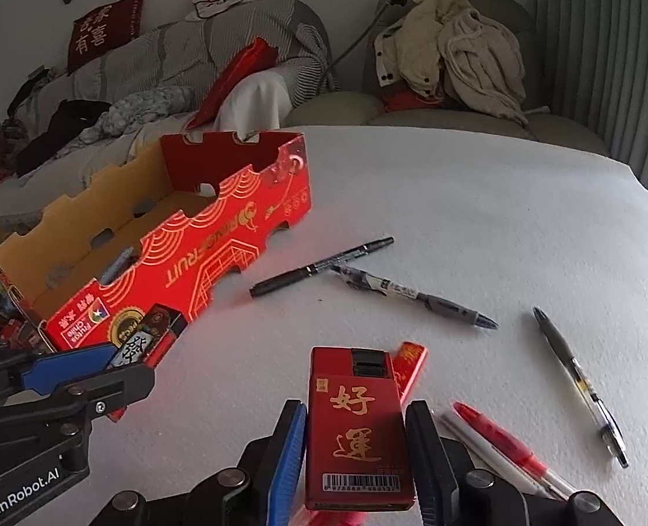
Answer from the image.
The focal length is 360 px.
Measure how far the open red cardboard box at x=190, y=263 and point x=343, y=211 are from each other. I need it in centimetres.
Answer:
18.9 cm.
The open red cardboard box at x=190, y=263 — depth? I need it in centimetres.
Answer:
25.9 cm.
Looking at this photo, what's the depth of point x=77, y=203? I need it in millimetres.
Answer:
365 mm.
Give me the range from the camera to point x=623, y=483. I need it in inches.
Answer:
4.9 in.
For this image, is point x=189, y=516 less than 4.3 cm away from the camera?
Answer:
No.
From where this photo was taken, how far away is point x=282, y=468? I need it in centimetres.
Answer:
7.9 cm.
